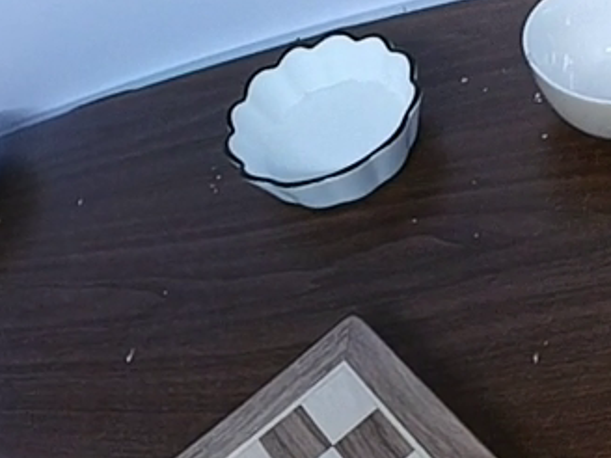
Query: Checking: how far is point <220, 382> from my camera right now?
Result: about 38.3 cm
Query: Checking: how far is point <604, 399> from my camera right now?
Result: about 28.9 cm
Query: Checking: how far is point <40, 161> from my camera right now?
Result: about 60.7 cm
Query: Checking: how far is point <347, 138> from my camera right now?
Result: about 44.6 cm
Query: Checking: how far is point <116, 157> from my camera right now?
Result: about 55.2 cm
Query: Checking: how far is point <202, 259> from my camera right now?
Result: about 44.4 cm
